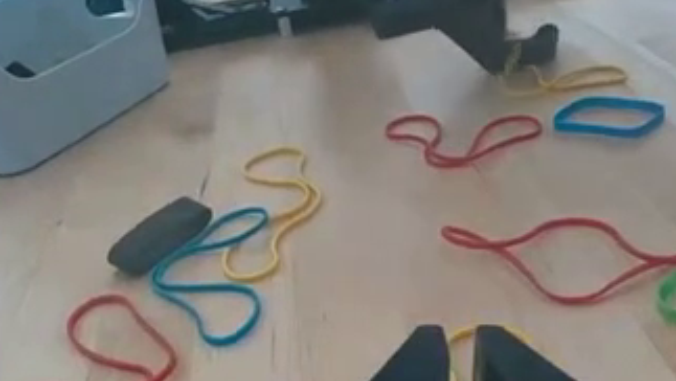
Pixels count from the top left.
estimated depth of point column 421, row 76 - 53 cm.
est. distance point column 427, row 153 to point column 421, row 76 - 13 cm.
point column 664, row 19 camera depth - 55 cm.
estimated depth of point column 603, row 122 - 42 cm.
z offset point column 471, row 93 from point column 427, row 153 - 7 cm.
dist point column 664, row 19 to point column 488, row 1 - 19 cm.
lens-to-point column 488, row 1 distance - 46 cm.
